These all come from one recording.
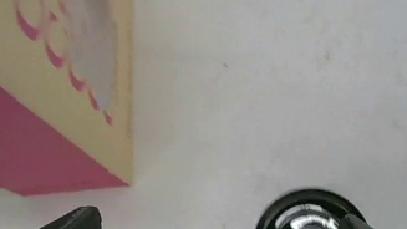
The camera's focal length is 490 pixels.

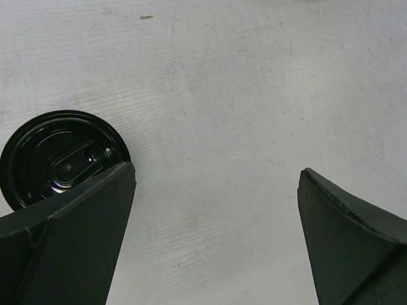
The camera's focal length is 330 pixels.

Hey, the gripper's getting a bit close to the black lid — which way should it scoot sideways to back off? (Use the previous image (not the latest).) left
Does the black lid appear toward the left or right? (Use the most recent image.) left
